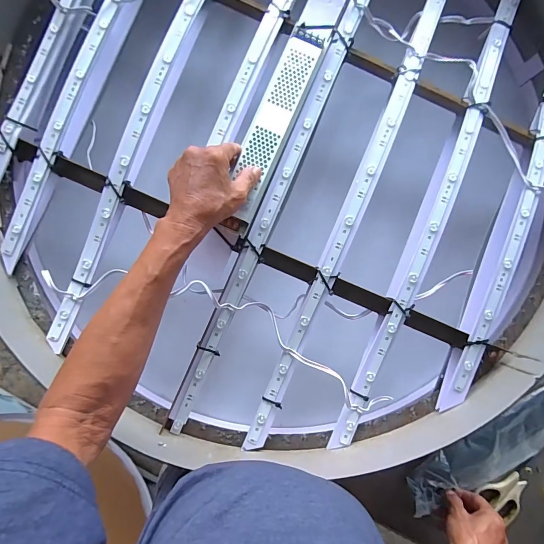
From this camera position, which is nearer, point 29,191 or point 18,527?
point 18,527

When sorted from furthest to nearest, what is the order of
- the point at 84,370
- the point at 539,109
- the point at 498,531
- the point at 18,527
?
the point at 539,109 > the point at 498,531 > the point at 84,370 > the point at 18,527

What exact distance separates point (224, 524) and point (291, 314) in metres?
0.274

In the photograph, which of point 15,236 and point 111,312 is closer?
point 111,312

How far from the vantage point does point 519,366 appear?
0.465 metres

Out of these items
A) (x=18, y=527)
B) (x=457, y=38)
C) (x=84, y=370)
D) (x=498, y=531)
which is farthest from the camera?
(x=457, y=38)

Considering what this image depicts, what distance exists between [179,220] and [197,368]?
0.221 m

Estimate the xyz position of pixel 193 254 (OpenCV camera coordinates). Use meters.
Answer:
(-0.112, -0.026, 0.481)

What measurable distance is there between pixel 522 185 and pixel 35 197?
69.5 centimetres

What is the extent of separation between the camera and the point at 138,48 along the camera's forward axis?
0.508m

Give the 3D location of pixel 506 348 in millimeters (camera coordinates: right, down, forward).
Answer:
(358, 116, 511)

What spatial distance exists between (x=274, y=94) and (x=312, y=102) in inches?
2.27

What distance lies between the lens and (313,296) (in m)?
0.472

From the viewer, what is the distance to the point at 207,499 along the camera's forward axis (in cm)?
34.5

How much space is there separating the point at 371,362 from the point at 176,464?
0.290 metres

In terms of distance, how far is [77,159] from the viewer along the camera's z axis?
0.484 m

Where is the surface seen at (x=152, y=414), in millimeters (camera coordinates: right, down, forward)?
(-170, 203, 478)

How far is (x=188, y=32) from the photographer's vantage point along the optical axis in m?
0.482

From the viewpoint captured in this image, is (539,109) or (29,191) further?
(539,109)

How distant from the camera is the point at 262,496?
0.344 m

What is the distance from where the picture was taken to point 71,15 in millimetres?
477

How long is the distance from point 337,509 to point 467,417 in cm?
23.1

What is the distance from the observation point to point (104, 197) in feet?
1.535
